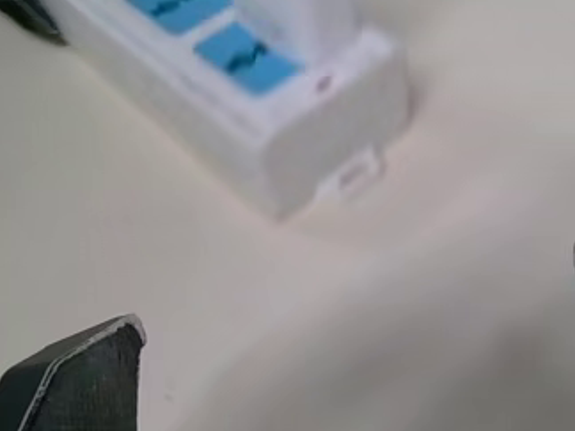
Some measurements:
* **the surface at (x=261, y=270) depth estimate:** 19.4cm
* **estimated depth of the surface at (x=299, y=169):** 19.8cm
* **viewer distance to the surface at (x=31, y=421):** 6.8cm
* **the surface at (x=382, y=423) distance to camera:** 16.0cm
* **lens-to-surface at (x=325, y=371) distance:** 17.1cm
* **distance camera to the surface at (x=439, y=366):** 16.6cm
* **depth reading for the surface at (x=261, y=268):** 19.4cm
